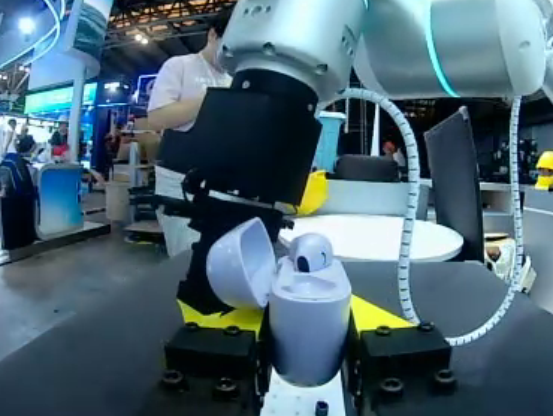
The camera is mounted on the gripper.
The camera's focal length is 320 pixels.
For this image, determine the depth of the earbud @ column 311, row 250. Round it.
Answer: 10 cm, roughly.
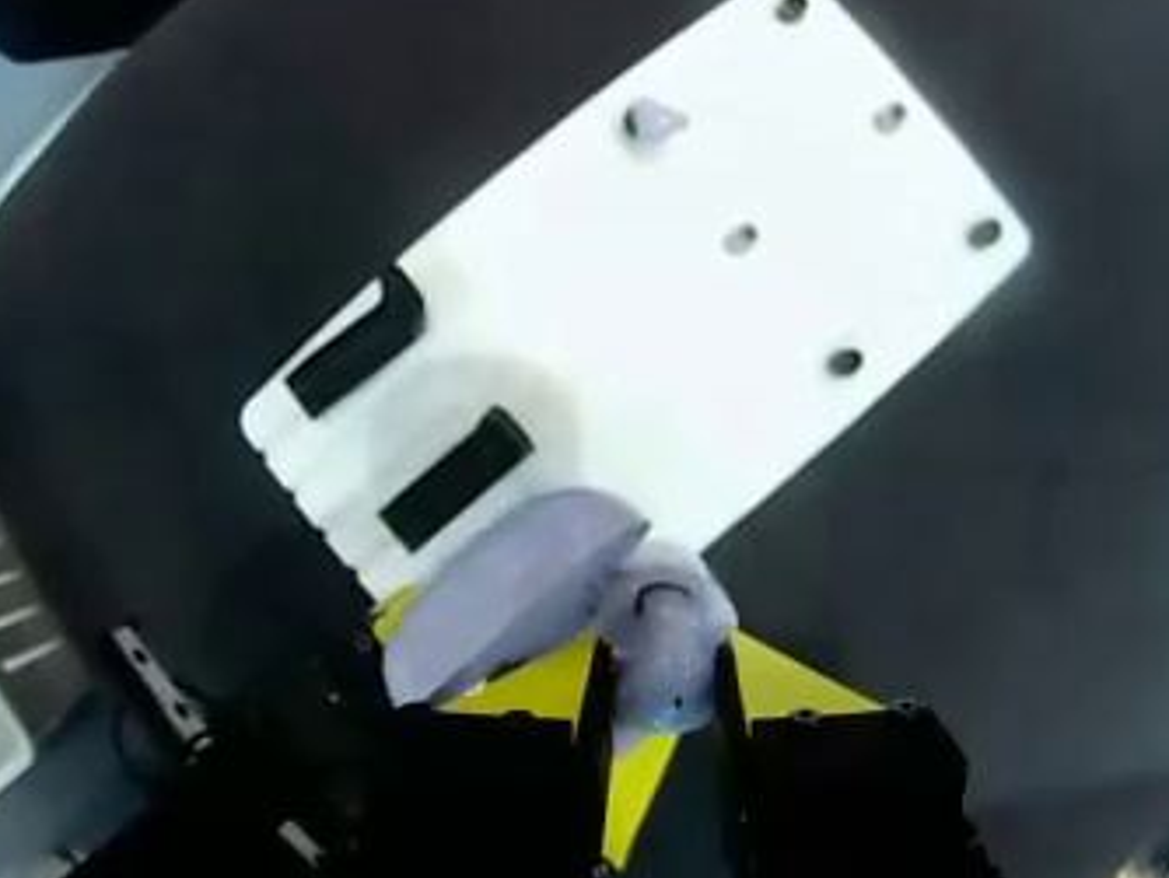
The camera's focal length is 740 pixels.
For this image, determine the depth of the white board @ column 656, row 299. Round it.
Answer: 27 cm, roughly.
